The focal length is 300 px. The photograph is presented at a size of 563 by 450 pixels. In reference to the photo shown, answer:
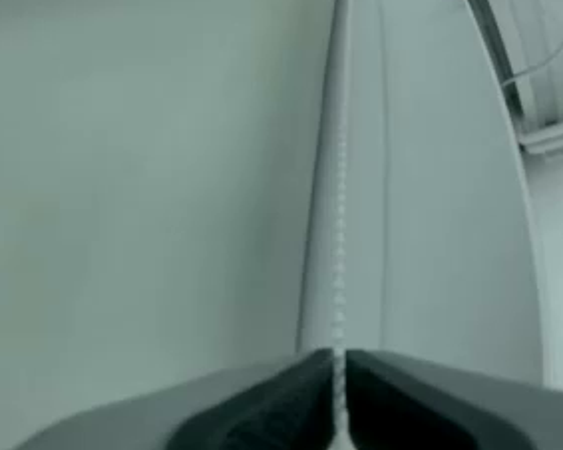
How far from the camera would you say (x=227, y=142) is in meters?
0.23

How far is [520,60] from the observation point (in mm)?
1207

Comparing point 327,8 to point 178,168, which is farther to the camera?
point 327,8

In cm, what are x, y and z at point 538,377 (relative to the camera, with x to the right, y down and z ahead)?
(15.9, 10.1, 13.9)

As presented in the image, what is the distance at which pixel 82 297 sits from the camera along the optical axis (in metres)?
0.15

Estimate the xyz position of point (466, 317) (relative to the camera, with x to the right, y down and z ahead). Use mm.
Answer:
(129, 68, 183)

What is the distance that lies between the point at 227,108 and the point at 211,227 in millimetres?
100

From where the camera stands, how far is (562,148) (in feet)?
5.26

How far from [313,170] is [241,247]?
124 millimetres

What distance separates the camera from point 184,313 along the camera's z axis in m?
0.18

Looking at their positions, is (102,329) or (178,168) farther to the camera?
(178,168)

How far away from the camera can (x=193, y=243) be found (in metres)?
0.20

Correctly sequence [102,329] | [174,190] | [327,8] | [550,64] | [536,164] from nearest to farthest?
[102,329] → [174,190] → [327,8] → [550,64] → [536,164]

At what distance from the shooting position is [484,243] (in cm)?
18.9

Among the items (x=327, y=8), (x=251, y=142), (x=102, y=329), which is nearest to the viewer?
(x=102, y=329)

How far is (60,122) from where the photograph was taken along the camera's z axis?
14.7 centimetres

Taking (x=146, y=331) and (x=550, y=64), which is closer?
(x=146, y=331)

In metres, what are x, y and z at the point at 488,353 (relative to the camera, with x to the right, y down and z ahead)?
(0.136, 0.089, 0.165)

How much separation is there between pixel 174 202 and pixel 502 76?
2083 mm

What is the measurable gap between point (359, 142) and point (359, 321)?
0.18 meters

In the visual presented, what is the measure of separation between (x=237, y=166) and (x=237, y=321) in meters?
0.12

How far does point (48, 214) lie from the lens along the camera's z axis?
0.459ft

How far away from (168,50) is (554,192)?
97.91 inches
